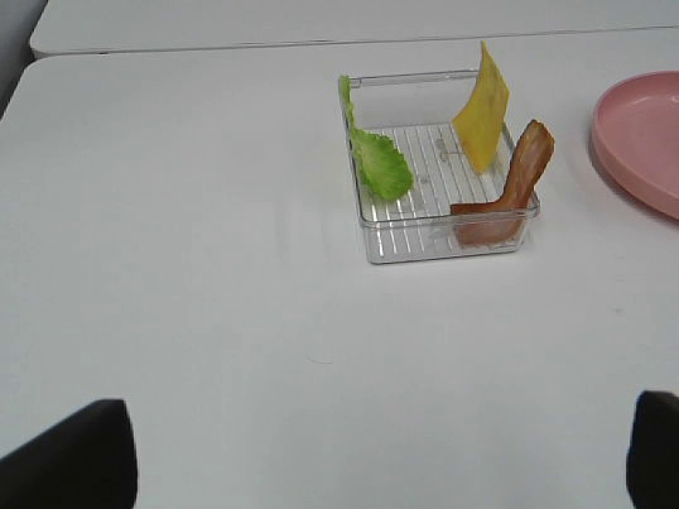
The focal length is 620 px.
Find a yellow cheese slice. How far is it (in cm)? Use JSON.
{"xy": [477, 125], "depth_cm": 55.3}
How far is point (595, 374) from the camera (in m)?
0.418
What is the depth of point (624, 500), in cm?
36.2
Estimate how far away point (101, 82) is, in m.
0.634
